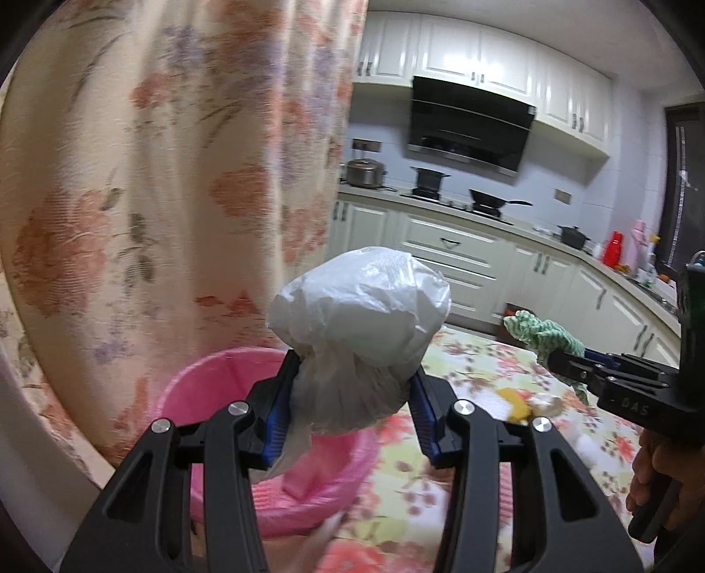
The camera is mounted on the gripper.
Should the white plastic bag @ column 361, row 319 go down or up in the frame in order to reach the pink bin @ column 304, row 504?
down
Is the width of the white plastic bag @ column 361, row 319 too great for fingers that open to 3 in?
no
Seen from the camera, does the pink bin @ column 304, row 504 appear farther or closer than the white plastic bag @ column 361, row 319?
farther
